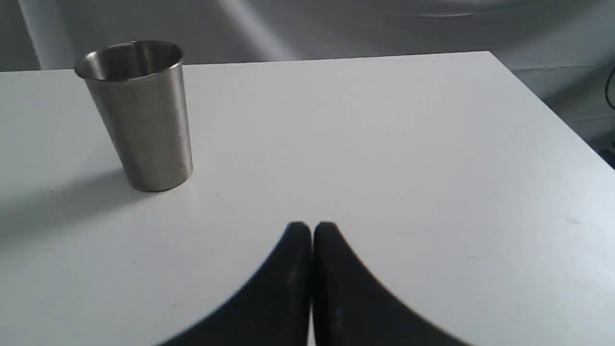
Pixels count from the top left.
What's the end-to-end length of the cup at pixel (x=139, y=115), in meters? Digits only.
0.141
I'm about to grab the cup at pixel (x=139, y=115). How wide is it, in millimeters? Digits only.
73
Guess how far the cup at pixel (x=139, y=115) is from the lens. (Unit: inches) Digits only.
14.1
